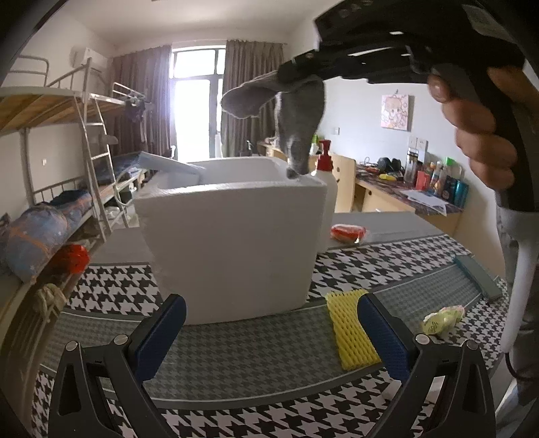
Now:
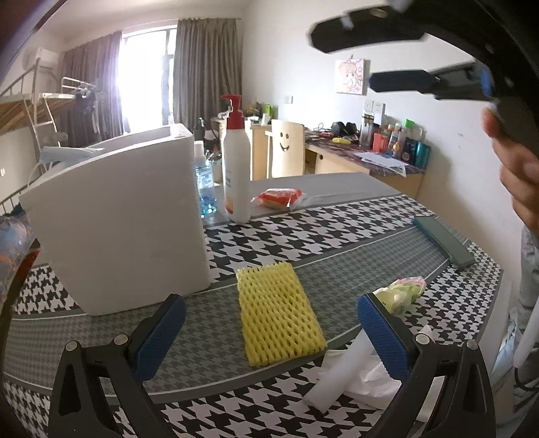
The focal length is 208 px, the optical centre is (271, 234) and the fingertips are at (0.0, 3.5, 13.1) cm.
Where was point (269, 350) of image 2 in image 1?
[359, 356]
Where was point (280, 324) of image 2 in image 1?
[365, 336]
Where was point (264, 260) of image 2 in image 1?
[343, 287]
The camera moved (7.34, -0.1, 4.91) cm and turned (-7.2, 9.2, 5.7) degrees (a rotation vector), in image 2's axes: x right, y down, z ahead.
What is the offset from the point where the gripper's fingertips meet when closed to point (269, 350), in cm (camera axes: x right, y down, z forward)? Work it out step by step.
Match in image 1: (359, 356)
Lens distortion: too large to triangulate
Depth ≈ 15.1 cm
Right of the camera ≈ -0.2 cm
Down from the camera ≈ 9.5 cm
From the fingertips = (right, down, depth) − fingertips = (-0.2, 9.5, 15.1) − (0.0, 3.5, 13.1) = (-0.2, 6.0, 2.0) cm
Between the fingers? no
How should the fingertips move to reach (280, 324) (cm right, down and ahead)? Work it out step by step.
Match in image 1: (365, 336)
Lens distortion: too large to triangulate
Depth ≈ 17.3 cm
Right of the camera ≈ 0.8 cm
Down from the camera ≈ 8.0 cm
From the fingertips = (right, down, depth) − fingertips = (0.8, 8.0, 17.3) − (0.0, 3.5, 13.1) = (0.8, 4.5, 4.2) cm
Between the fingers? no
